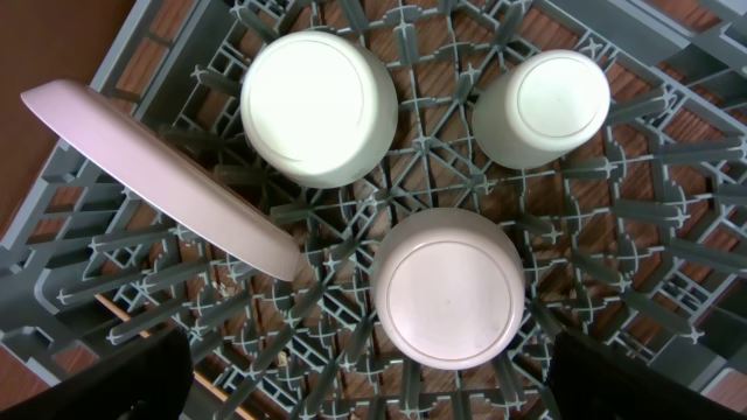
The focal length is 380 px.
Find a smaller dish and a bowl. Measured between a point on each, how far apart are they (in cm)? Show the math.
Smaller dish: at (449, 286), depth ~ 24.4 cm
Bowl: at (318, 95), depth ~ 25.8 cm
Gap across the image ~ 15.4 cm
Depth gap = 25.8 - 24.4 = 1.4 cm
Straight-line distance = sqrt(gap across the image**2 + depth gap**2) = sqrt(15.4**2 + 1.4**2) = 15.5 cm
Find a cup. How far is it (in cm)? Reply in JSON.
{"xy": [543, 105], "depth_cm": 21.4}
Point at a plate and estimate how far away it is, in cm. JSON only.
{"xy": [163, 163], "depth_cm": 17.2}
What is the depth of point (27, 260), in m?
0.324
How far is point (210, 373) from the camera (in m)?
0.376
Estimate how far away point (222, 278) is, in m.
0.379
